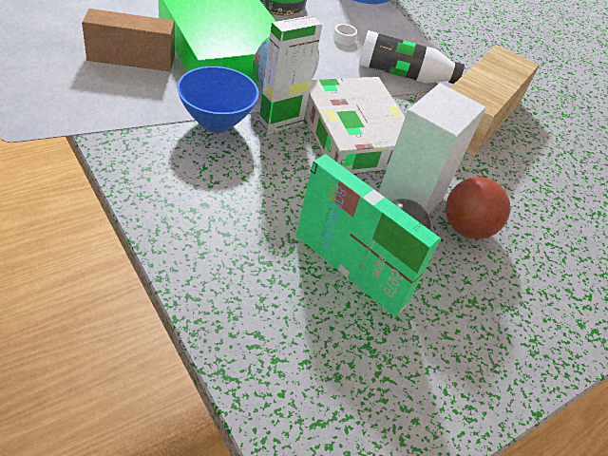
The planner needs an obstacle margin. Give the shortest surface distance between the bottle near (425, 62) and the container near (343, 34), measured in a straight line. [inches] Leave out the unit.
1.1
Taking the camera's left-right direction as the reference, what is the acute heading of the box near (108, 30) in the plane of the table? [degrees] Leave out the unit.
1
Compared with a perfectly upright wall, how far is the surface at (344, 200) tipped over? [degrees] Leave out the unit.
0
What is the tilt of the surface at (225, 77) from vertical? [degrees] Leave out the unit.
21
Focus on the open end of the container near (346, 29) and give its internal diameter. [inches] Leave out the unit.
1.1
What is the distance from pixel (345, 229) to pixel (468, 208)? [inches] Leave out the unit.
5.7
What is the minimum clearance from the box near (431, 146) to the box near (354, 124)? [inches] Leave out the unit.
0.4
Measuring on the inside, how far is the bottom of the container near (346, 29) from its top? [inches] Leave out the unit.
0.5
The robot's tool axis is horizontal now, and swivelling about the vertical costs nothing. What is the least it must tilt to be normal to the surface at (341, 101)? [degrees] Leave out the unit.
90
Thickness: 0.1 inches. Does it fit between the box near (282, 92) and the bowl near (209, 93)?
Yes.
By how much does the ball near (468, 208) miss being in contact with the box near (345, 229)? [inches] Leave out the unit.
4.3
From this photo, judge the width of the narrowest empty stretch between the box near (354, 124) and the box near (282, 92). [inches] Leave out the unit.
0.2
